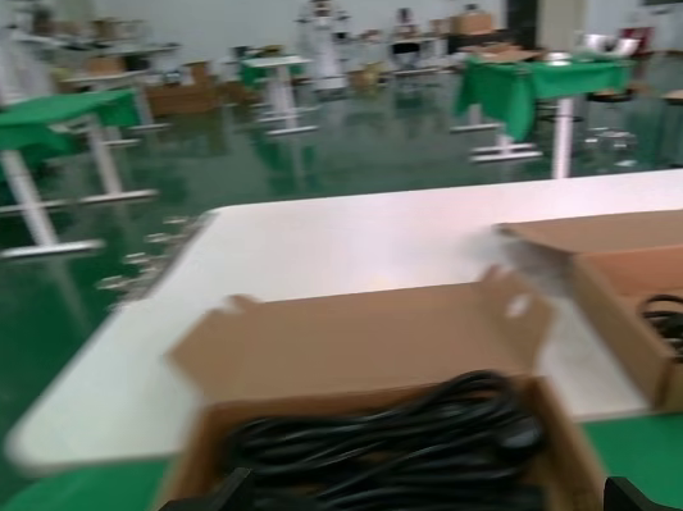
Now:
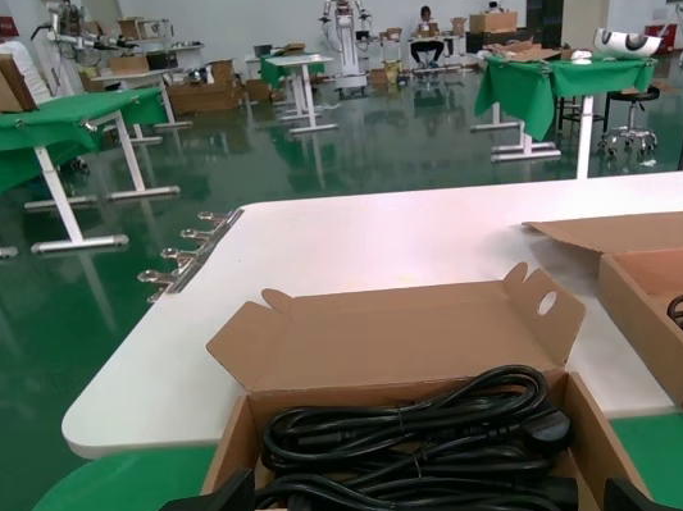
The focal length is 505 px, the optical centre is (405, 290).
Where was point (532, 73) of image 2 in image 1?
[510, 75]
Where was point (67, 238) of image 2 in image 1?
[37, 244]
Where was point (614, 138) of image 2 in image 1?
[591, 139]
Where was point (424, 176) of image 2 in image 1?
[404, 177]
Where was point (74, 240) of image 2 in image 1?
[45, 245]
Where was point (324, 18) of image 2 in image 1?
[303, 19]
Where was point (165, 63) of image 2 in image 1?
[139, 64]
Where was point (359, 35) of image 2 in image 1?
[338, 36]
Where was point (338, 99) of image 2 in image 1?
[318, 100]
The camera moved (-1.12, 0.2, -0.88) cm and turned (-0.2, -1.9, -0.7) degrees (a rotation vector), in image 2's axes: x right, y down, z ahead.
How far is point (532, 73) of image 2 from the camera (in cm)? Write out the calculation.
Same point in image 1: (510, 75)
Lens distortion: small
Corrected for the turn = (510, 75) rotated by (0.2, 1.9, 0.7) degrees = (530, 73)
Parallax in x = 530 - 532 = -2 px, too small to triangulate
Depth by eye ≈ 261.9 cm
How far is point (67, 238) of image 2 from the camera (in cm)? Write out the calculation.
Same point in image 1: (37, 244)
Lens distortion: small
Corrected for the turn = (37, 244) rotated by (0.2, 1.9, 0.7) degrees = (63, 239)
Parallax in x = 63 - 67 = -4 px, too small to triangulate
Depth by eye ≈ 277.3 cm
